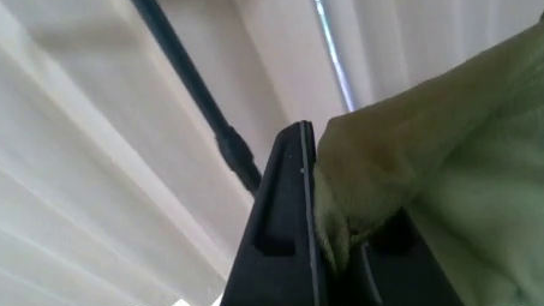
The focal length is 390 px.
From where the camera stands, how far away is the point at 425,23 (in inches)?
22.54

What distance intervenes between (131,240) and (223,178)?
310mm

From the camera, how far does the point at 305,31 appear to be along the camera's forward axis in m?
0.561

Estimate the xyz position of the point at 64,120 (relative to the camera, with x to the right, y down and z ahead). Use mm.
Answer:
(-342, -54, 657)

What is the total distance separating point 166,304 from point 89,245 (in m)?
0.371

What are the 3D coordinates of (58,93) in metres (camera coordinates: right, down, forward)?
(-0.327, -0.093, 0.610)

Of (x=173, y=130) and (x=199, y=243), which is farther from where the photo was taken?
(x=199, y=243)

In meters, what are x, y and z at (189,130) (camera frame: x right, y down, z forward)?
(-0.143, -0.041, 0.688)

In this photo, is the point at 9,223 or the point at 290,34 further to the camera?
the point at 9,223

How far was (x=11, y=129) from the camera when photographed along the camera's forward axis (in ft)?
2.156

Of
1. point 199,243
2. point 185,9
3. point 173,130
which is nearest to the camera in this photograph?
point 185,9

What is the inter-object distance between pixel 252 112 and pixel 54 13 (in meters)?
0.306

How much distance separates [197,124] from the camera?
687mm

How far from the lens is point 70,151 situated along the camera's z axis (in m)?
0.710

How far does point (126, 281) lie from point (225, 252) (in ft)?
0.957

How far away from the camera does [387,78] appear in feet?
2.109

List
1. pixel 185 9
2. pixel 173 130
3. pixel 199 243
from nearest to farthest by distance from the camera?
pixel 185 9
pixel 173 130
pixel 199 243

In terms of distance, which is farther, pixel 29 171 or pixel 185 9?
pixel 29 171

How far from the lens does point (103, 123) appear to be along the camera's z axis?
65.5cm

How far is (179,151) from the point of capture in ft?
2.369

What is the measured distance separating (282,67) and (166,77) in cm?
17.9

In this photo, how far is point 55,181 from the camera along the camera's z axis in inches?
29.95

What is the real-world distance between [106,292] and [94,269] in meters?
0.128
